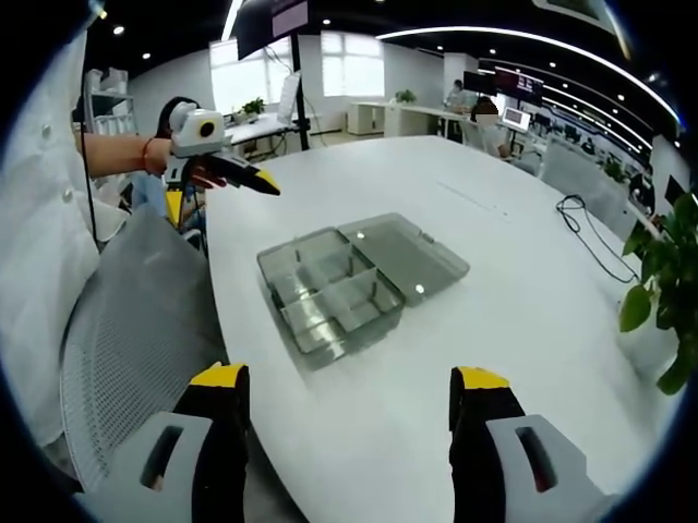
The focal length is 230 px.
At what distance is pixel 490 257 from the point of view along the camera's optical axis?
337 millimetres

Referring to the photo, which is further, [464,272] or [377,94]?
[377,94]

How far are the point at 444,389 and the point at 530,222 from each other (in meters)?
0.475

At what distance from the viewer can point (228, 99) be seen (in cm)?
315.5

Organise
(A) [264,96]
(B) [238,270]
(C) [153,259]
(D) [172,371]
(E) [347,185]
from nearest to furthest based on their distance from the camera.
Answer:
(D) [172,371]
(C) [153,259]
(B) [238,270]
(E) [347,185]
(A) [264,96]

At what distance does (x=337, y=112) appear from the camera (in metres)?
4.267

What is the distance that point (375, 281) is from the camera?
26.5cm

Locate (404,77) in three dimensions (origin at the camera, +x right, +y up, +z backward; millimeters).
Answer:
(1328, 4620, -4124)

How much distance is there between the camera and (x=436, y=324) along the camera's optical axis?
0.253 m

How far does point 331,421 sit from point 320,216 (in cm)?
35.5

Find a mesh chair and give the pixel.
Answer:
(143, 326)

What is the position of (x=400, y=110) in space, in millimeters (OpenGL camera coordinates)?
(852, 2609, -3149)

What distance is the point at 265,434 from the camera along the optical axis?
0.538 feet

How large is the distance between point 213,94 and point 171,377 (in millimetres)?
5037

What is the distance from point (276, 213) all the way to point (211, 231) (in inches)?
5.85

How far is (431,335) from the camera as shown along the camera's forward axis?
9.58 inches

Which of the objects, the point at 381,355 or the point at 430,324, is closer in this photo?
the point at 381,355

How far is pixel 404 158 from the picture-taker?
0.723 m
